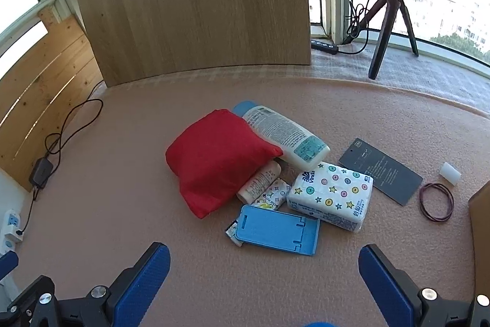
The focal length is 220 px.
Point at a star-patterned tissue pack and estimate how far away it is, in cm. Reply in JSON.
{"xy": [332, 195], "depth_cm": 19.8}
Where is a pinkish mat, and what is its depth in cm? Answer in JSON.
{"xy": [390, 102], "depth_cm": 28.9}
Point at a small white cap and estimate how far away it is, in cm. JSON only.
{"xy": [450, 173], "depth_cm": 20.5}
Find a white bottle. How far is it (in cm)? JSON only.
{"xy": [284, 136], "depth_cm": 22.8}
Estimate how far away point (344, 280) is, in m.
0.18
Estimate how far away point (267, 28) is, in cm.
32.4
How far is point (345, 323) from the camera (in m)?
0.16
